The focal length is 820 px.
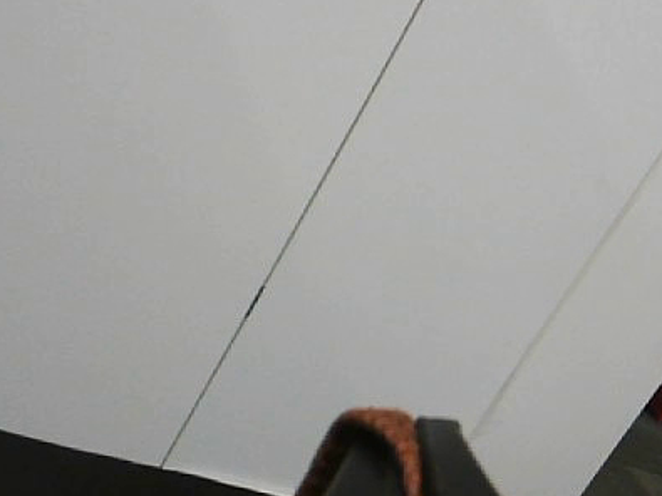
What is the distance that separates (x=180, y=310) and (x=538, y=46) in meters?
0.534

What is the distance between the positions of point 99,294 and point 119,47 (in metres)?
0.281

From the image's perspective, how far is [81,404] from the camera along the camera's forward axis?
1.030 m

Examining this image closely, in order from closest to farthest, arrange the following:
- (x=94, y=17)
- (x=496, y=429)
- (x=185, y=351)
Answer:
(x=94, y=17) < (x=185, y=351) < (x=496, y=429)

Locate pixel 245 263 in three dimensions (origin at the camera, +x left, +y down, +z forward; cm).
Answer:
(10.2, 1.9, 100.7)

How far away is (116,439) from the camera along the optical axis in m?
1.063

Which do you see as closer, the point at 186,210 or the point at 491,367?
the point at 186,210

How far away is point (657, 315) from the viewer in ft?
4.163

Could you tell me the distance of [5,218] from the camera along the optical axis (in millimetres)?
917

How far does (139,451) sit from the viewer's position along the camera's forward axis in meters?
1.080

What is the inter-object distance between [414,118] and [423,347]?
1.068 ft

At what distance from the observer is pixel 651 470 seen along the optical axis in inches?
165.87

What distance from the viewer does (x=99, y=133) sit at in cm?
90.2

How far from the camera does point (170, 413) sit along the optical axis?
1.067 m

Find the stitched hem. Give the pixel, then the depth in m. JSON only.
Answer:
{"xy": [372, 431], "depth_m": 0.109}

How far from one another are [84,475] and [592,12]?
2.674ft

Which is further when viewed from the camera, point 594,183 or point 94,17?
point 594,183

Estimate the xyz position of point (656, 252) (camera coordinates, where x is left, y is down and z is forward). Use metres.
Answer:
(-0.482, 0.006, 1.192)
